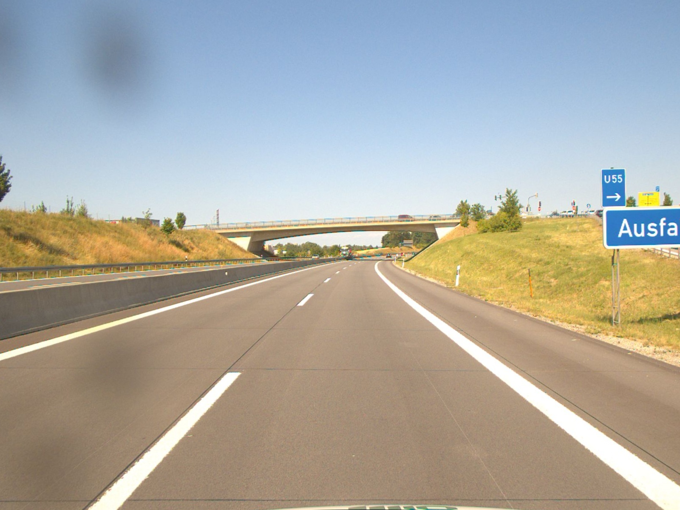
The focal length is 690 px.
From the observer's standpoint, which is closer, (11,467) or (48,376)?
(11,467)

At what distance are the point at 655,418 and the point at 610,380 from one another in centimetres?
208

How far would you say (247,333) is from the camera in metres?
13.1

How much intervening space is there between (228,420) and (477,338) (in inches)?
280

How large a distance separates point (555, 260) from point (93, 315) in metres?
30.7

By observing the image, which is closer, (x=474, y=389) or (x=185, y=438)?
(x=185, y=438)

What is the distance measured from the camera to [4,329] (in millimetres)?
12436

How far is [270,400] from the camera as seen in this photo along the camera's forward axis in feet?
23.6

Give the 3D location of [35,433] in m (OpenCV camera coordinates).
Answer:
(-2.57, 1.44, 5.93)

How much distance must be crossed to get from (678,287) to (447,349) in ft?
50.0

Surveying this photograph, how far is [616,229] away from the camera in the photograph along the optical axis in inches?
655

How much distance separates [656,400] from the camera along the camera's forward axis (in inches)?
284

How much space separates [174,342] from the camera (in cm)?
1195

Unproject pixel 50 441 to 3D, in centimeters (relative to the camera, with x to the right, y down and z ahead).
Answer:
(-234, 143, 565)

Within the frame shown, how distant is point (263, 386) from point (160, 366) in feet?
6.63

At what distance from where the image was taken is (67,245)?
6393cm

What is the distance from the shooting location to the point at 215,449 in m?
5.51

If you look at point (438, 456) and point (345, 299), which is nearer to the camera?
point (438, 456)

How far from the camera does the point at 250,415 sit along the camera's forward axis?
653 centimetres

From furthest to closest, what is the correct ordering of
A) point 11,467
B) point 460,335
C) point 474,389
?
1. point 460,335
2. point 474,389
3. point 11,467

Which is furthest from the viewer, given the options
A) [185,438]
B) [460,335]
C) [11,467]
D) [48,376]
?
[460,335]

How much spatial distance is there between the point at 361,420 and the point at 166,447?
1.80m

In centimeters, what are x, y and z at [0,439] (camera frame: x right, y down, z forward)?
(-277, 144, 573)
